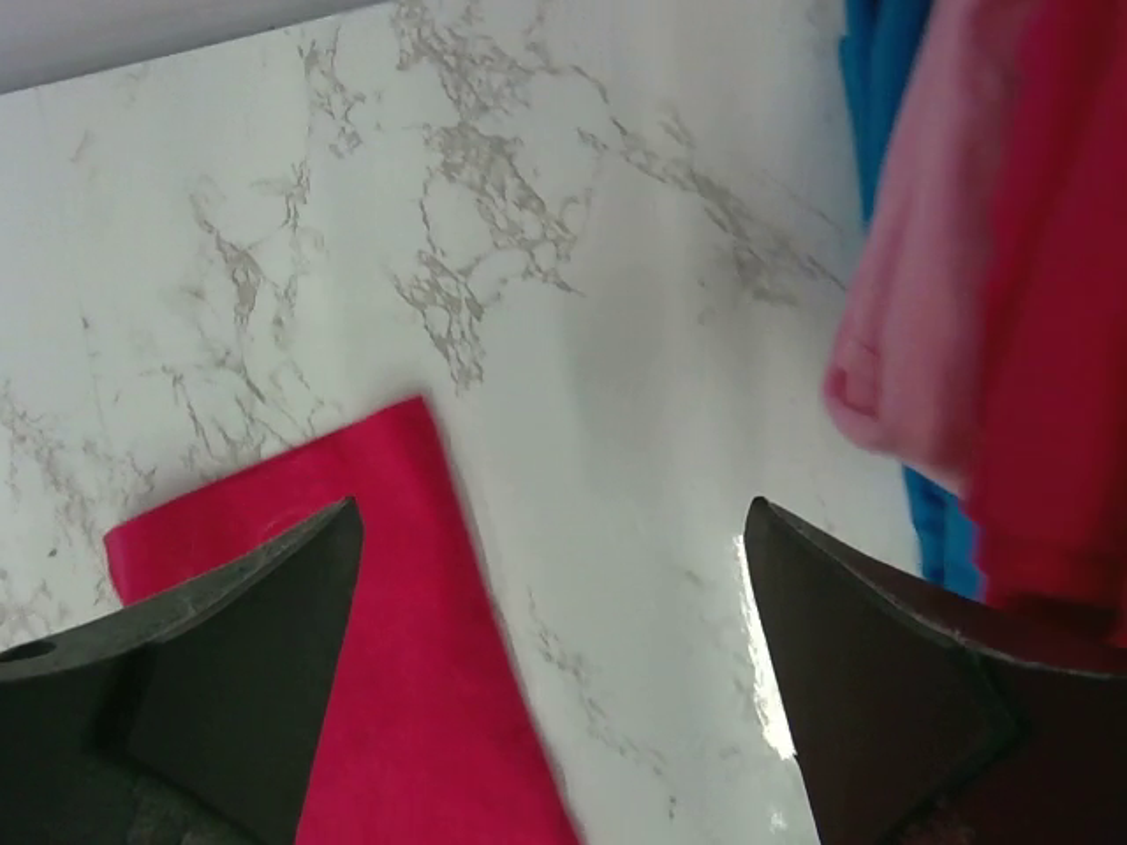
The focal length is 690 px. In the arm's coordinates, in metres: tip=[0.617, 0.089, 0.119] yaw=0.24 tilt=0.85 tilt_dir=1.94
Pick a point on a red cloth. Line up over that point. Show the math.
Red cloth: at (432, 757)
Going straight down, the gripper lands at: (594, 474)
Gap right in the image ≈ -0.063 m
Gap up in the image ≈ -0.108 m
Image right, in the arm's axes = (cos(yaw), sin(yaw)) = (cos(0.24), sin(0.24)) = (0.971, 0.238)
Image up, in the arm's axes = (-sin(yaw), cos(yaw)) = (-0.238, 0.971)
Move = gap right · image right + gap up · image up = -0.063 · (0.971, 0.238) + (-0.108) · (-0.238, 0.971) = (-0.035, -0.120) m
New position = tip + move = (0.617, 0.089) + (-0.035, -0.120) = (0.582, -0.031) m
Distance to move = √((-0.035)² + (-0.120)²) = 0.125 m
Lined up already (within 0.02 m)? 0.125 ≥ 0.02, so no
